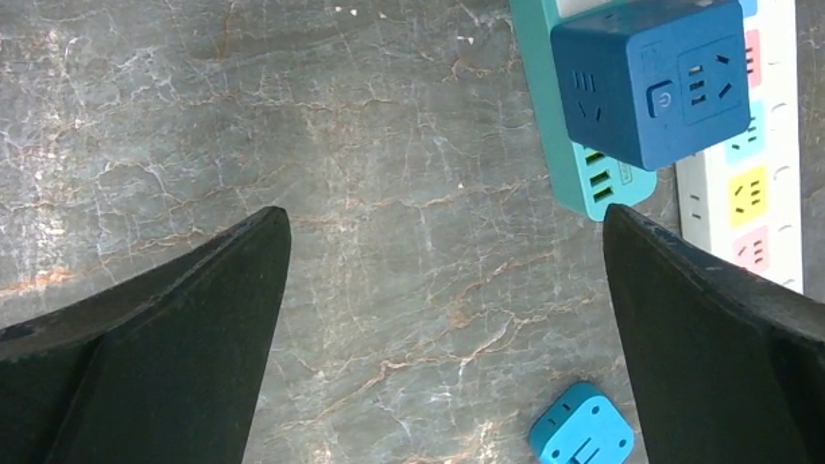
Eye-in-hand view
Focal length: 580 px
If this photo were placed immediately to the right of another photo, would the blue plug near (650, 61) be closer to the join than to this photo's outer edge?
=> no
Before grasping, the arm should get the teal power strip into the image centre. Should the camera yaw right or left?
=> right
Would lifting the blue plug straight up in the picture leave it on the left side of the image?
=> no
